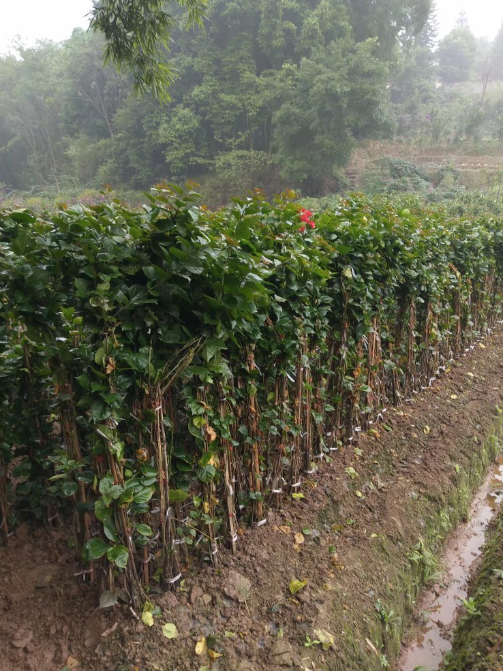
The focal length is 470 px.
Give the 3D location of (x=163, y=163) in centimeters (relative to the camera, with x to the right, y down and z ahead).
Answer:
(-528, -1030, 2807)

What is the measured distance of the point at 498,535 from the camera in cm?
325

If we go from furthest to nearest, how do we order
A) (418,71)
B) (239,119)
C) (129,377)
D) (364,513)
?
(418,71)
(239,119)
(364,513)
(129,377)

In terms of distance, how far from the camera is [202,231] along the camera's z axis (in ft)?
6.18

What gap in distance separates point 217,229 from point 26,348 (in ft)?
3.52

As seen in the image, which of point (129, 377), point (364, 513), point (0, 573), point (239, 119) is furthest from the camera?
point (239, 119)

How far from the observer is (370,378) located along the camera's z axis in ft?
12.4

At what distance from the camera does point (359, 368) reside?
11.5ft

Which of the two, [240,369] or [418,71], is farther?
[418,71]

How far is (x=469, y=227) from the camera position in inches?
232

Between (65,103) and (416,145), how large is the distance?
23115 mm

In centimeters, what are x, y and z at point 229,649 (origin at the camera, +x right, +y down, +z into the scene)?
(-10, 139, 203)

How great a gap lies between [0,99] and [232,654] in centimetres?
4132

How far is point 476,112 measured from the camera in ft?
90.1

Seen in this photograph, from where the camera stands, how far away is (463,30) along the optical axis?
5399 centimetres

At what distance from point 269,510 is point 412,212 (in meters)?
4.69

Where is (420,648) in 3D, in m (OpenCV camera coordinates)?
(0.99, 1.82, 2.66)

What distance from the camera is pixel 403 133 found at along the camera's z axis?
3023 cm

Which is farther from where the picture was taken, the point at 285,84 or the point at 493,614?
the point at 285,84

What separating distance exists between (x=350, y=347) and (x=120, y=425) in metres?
1.97

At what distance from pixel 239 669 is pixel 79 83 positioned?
3546 centimetres

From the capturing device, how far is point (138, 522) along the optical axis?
2.25m

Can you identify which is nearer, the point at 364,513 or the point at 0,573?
the point at 0,573
